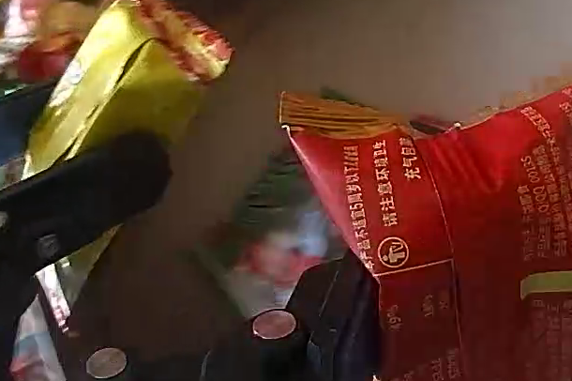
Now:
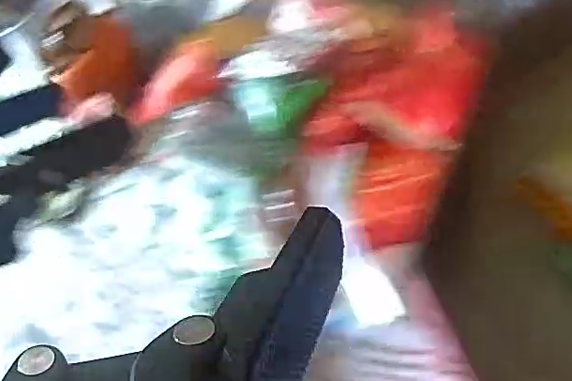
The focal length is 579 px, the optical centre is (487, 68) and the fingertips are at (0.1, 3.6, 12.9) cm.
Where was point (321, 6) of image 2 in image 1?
[26, 8]
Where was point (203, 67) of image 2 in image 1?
out of view
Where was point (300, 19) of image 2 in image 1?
[18, 23]
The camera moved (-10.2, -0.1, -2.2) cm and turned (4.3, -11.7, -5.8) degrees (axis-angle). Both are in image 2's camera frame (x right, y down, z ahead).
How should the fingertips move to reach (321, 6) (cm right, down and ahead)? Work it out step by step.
Same point in image 1: (26, 8)
Lens distortion: too large to triangulate
Depth ≈ 31.9 cm
Right of the camera ≈ -9.5 cm
Down from the camera ≈ -3.6 cm
From the fingertips = (right, down, depth) − fingertips = (-9.5, -3.6, 31.9) − (0.1, 3.6, 12.9) = (-9.6, -7.2, 19.0) cm
Is that point where the fingertips would close? no
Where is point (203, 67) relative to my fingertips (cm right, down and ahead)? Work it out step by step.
Same point in image 1: out of view, so can't triangulate
Depth ≈ 30.8 cm
Right of the camera ≈ -16.5 cm
Down from the camera ≈ -0.1 cm
From the fingertips = (right, down, depth) − fingertips = (-16.5, -0.1, 30.8) − (0.1, 3.6, 12.9) = (-16.6, -3.7, 17.9) cm
Is that point where the fingertips would close? no
